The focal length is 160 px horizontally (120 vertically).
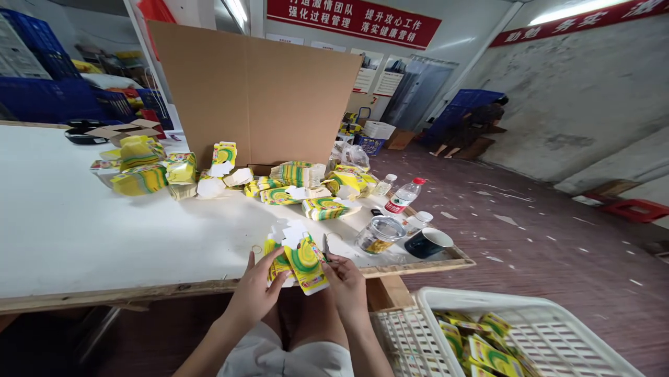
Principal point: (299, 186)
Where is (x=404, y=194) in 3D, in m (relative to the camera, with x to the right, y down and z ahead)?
(0.374, 0.039, 0.577)

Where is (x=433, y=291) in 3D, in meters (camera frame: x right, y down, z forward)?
(0.359, 0.375, 0.434)

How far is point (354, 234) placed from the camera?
54.6 centimetres

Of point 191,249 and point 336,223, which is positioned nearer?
point 191,249

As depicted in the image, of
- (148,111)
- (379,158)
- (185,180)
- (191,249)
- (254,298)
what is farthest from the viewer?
(379,158)

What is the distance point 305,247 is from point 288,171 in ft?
1.126

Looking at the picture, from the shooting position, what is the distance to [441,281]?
1057 millimetres

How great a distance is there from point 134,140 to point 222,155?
358mm

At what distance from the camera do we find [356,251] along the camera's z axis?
0.488 metres

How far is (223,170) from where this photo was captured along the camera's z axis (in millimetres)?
576

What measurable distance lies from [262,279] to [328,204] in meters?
0.329

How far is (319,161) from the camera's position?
2.485ft

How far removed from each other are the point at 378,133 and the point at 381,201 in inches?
100.26

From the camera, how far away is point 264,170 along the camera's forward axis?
0.766m

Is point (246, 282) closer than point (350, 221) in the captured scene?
Yes

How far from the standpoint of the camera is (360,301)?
0.846 feet

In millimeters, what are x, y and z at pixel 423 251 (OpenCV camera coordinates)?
(370, 259, 482)

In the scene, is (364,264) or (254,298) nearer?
(254,298)

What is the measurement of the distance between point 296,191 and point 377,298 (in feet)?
1.493

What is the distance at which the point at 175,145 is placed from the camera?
1009 millimetres

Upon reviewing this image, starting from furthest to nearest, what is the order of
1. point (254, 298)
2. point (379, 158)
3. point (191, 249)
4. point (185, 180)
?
point (379, 158) > point (185, 180) > point (191, 249) > point (254, 298)

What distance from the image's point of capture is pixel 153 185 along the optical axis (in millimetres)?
610

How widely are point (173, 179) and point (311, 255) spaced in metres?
0.506
